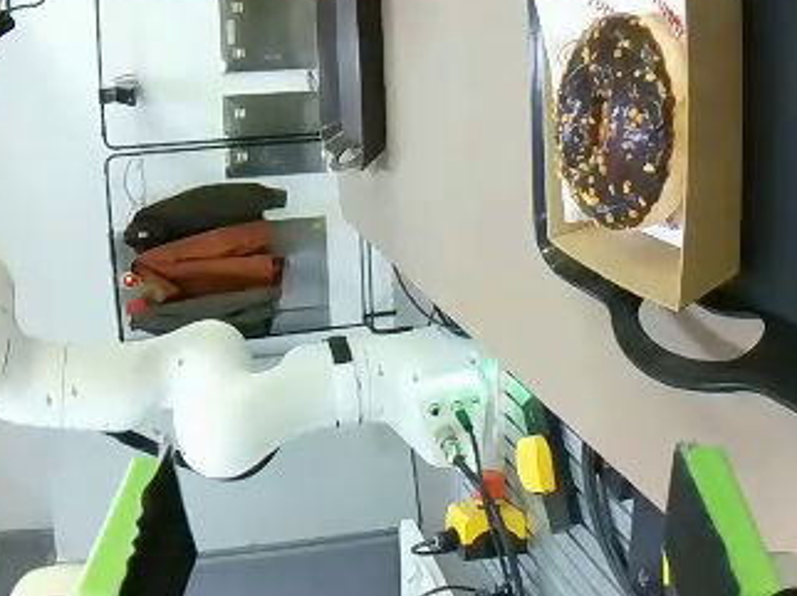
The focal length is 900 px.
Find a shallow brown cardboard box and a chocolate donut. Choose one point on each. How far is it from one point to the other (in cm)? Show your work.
Shallow brown cardboard box: at (669, 275), depth: about 34.5 cm
Chocolate donut: at (620, 90), depth: about 36.7 cm
Gap in the image plane: about 7.8 cm
Depth gap = 36.7 - 34.5 = 2.2 cm
Distance = sqrt(gap in the image plane^2 + depth gap^2) = sqrt(7.8^2 + 2.2^2) = 8.1 cm
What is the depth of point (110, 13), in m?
4.313
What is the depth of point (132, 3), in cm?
432.7
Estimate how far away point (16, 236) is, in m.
4.332
